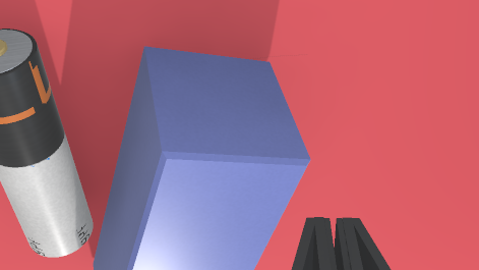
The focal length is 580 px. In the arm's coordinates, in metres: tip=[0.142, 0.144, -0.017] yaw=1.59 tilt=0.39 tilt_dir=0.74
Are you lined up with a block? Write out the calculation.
Block: at (190, 204)
Going straight down, the gripper lands at: (243, 27)
Offset right in the image ≈ -0.021 m
Offset up in the image ≈ -0.018 m
Image right, in the arm's axes = (cos(yaw), sin(yaw)) = (cos(1.59), sin(1.59)) = (-0.019, 1.000)
Image up, in the arm's axes = (-sin(yaw), cos(yaw)) = (-1.000, -0.019)
Move = offset right × image right + offset up × image up = -0.021 × (-0.019, 1.000) + (-0.018) × (-1.000, -0.019) = (0.018, -0.021) m
Target = tip + move = (0.142, 0.144) + (0.018, -0.021) = (0.160, 0.123) m
Distance to move = √(0.018² + (-0.021)²) = 0.028 m
Lined up (within 0.02 m)? 0.028 ≥ 0.02, so no
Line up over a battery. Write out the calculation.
Battery: at (23, 137)
Going straight down, the gripper lands at: (243, 27)
Offset right in the image ≈ -0.055 m
Offset up in the image ≈ -0.008 m
Image right, in the arm's axes = (cos(yaw), sin(yaw)) = (cos(1.59), sin(1.59)) = (-0.019, 1.000)
Image up, in the arm's axes = (-sin(yaw), cos(yaw)) = (-1.000, -0.019)
Move = offset right × image right + offset up × image up = -0.055 × (-0.019, 1.000) + (-0.008) × (-1.000, -0.019) = (0.009, -0.055) m
Target = tip + move = (0.142, 0.144) + (0.009, -0.055) = (0.151, 0.089) m
Distance to move = √(0.009² + (-0.055)²) = 0.056 m
Already lined up (within 0.02 m)? 0.056 ≥ 0.02, so no
